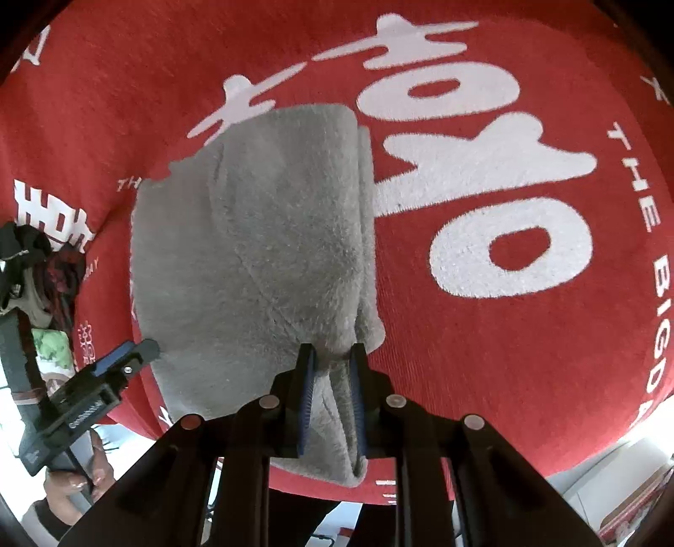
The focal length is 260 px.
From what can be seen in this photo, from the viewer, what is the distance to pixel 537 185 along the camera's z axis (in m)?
0.117

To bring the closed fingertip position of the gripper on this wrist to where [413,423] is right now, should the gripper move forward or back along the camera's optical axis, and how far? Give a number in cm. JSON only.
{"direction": "back", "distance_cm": 6.4}

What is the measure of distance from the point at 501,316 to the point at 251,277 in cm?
15.1

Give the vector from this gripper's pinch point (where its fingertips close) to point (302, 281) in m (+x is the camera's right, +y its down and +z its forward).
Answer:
(-0.015, -0.039, 0.004)

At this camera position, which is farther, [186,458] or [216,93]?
[216,93]

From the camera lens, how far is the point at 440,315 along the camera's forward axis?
0.471 feet

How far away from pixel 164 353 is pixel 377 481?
207mm

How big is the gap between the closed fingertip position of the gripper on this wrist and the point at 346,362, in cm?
0.8

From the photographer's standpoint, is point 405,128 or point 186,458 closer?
point 186,458

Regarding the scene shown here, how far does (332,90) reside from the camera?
177 millimetres

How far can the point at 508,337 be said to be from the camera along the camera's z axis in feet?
0.418

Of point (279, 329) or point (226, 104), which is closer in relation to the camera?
point (279, 329)

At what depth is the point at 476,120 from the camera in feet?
0.433

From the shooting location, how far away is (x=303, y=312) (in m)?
0.131

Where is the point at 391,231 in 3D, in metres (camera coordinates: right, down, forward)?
(0.038, -0.034, 0.154)

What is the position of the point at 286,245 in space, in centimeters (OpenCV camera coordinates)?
(-2.3, -2.1, 13.6)

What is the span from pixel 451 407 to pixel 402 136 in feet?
0.606

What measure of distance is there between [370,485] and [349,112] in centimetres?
28.6

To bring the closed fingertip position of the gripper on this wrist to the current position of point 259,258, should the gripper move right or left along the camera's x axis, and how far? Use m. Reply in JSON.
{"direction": "left", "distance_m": 0.041}

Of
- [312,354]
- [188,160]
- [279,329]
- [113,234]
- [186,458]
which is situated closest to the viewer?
[186,458]

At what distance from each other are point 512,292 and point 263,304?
0.147 metres

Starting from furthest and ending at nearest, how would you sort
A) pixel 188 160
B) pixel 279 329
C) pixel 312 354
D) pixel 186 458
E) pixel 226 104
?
pixel 226 104 → pixel 188 160 → pixel 279 329 → pixel 312 354 → pixel 186 458

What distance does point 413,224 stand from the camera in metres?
0.150

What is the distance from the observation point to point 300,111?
14.1cm

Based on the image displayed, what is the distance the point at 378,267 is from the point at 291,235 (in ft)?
0.188

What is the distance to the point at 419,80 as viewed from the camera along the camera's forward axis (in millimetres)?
148

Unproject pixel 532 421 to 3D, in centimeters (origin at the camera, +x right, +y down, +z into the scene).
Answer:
(13.9, 9.4, 11.8)
